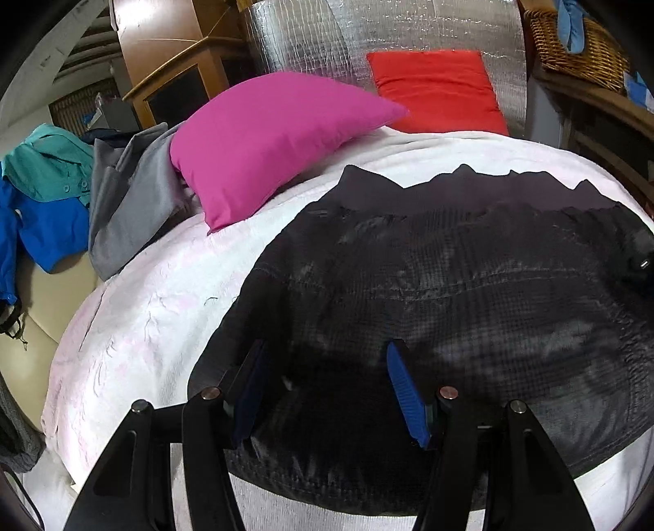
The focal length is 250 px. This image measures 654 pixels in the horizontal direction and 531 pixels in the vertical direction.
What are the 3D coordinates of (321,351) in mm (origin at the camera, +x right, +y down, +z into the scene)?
(-3, 36, 124)

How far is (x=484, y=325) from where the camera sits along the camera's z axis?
3.98 inches

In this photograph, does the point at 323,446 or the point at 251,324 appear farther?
the point at 251,324

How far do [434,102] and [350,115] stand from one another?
40.9 centimetres

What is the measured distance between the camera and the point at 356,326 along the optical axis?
0.131 meters

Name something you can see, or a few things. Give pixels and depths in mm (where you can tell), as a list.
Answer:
- white bedspread (155, 310): 265 mm
- black jacket (470, 285): 120 mm
- silver foil panel (310, 37)

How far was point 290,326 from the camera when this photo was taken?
0.139 metres

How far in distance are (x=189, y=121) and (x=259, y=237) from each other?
359 mm

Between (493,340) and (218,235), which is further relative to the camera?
(218,235)

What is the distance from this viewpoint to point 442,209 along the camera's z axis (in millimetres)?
192

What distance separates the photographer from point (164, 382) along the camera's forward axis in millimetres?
185

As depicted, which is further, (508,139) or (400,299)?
(508,139)

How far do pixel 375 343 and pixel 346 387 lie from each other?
0.087 ft

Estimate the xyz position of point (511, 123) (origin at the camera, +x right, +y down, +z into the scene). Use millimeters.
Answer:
(689, -587, 605)

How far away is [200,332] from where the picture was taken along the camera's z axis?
0.217 m

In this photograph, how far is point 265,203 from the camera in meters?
0.373

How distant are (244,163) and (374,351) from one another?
1.078ft

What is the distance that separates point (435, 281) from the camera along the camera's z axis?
0.132 m
